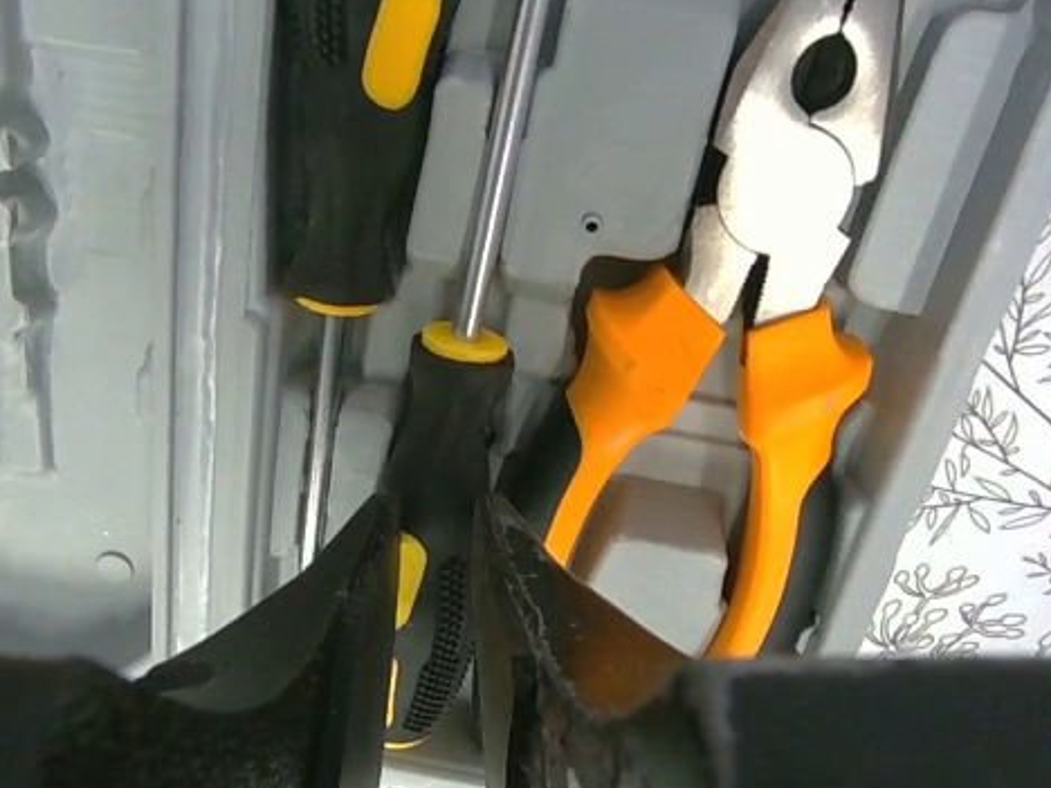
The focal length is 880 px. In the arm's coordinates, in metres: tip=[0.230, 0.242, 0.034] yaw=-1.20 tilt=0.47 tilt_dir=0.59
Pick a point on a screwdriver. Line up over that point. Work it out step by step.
Screwdriver: at (459, 369)
Where the gripper would land: (439, 492)
Offset right in the image: about 0.003 m
Offset up in the image: about 0.022 m
Image right, in the arm's axes = (cos(yaw), sin(yaw)) = (cos(-1.20), sin(-1.20)) = (0.362, -0.932)
Image up, in the arm's axes = (-sin(yaw), cos(yaw)) = (0.932, 0.362)
Move = offset right * image right + offset up * image up = 0.003 * (0.362, -0.932) + 0.022 * (0.932, 0.362) = (0.022, 0.005) m
Target = tip + move = (0.230, 0.242) + (0.022, 0.005) = (0.252, 0.247) m
Length of the move = sqrt(0.022^2 + 0.005^2) = 0.023 m
Lined up before moving (within 0.02 m)? 0.023 >= 0.02, so no
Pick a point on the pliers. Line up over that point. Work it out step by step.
Pliers: at (798, 133)
Where the gripper would land: (439, 492)
Offset right in the image: about 0.055 m
Offset up in the image: about 0.060 m
Image right, in the arm's axes = (cos(yaw), sin(yaw)) = (cos(-1.20), sin(-1.20)) = (0.362, -0.932)
Image up, in the arm's axes = (-sin(yaw), cos(yaw)) = (0.932, 0.362)
Move = offset right * image right + offset up * image up = 0.055 * (0.362, -0.932) + 0.060 * (0.932, 0.362) = (0.076, -0.030) m
Target = tip + move = (0.230, 0.242) + (0.076, -0.030) = (0.306, 0.212) m
Length of the move = sqrt(0.076^2 + (-0.030)^2) = 0.082 m
Lined up before moving (within 0.02 m)? 0.082 >= 0.02, so no
